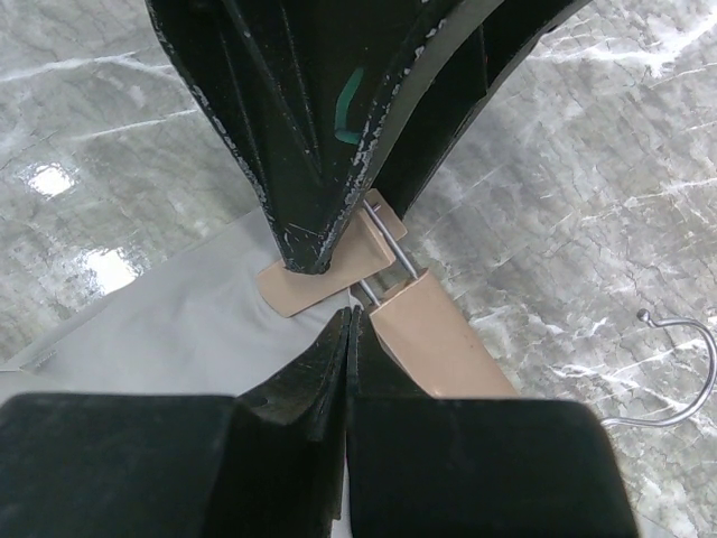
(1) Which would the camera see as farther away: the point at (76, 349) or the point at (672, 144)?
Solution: That would be the point at (672, 144).
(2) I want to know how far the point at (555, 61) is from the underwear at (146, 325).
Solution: The distance is about 0.221 m.
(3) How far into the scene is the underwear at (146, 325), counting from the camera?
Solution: Roughly 0.174 m from the viewpoint.
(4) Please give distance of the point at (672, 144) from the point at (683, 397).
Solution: They're about 0.128 m apart.
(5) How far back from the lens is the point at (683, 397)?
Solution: Roughly 0.216 m.
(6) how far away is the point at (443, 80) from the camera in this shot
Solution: Its depth is about 0.128 m.
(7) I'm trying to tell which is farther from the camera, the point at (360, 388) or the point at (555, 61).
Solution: Probably the point at (555, 61).
